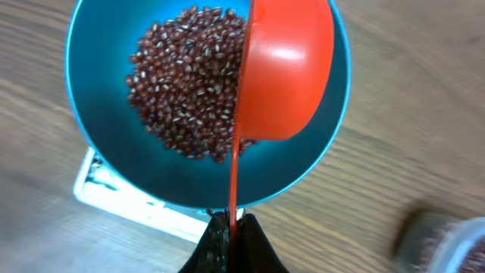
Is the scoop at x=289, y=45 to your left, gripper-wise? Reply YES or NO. NO.
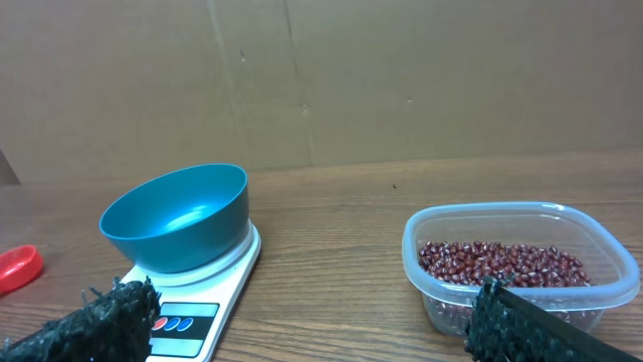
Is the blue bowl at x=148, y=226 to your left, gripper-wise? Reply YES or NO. YES.
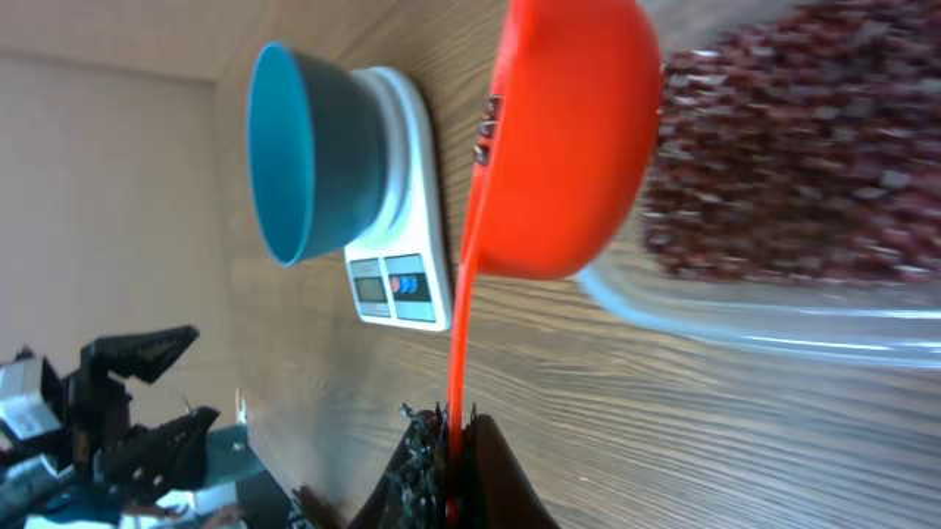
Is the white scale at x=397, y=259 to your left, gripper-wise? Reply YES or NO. YES.
